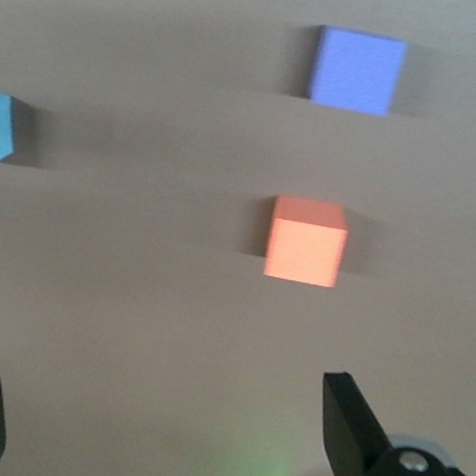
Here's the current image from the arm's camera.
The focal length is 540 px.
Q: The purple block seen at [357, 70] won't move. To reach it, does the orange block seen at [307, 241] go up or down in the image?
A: Up.
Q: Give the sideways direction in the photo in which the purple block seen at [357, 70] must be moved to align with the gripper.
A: Left.
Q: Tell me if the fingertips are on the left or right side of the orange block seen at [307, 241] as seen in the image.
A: Left.
